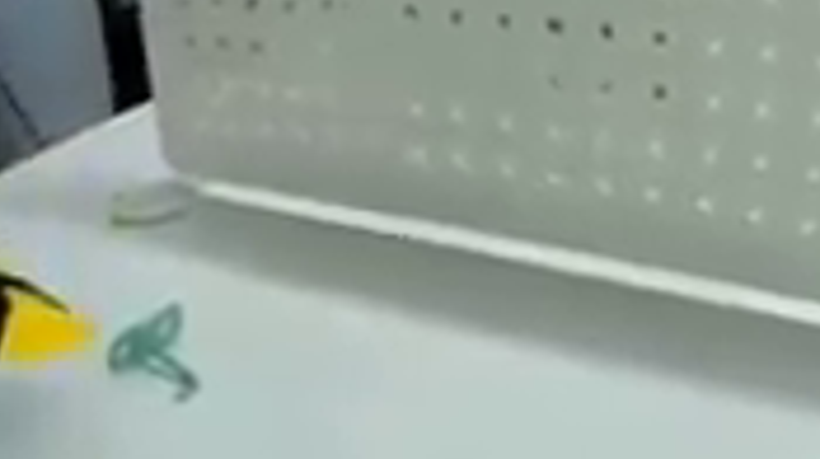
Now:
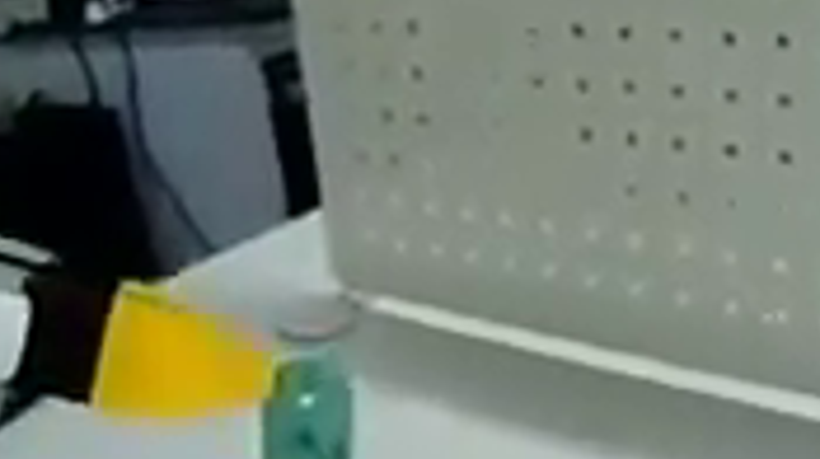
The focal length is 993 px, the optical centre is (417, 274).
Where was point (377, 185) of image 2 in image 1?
[210, 75]
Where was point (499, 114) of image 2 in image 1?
out of view
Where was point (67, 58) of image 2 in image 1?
out of view
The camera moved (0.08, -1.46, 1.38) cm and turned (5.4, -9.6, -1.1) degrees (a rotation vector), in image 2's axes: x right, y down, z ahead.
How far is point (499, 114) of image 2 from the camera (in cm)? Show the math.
In image 1: out of view, so can't triangulate
Depth ≈ 50.7 cm
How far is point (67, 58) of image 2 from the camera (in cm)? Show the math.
In image 1: out of view, so can't triangulate
Depth ≈ 266.8 cm
